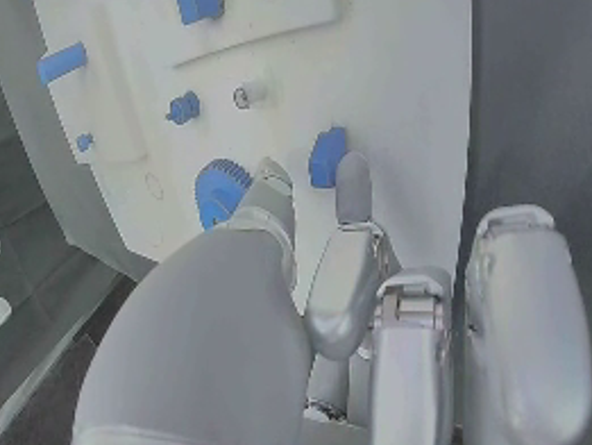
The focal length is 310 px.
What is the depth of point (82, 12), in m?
0.192
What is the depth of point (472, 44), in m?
0.098
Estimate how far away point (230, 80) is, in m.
0.159
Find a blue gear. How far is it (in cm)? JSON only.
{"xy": [221, 187], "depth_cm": 19.0}
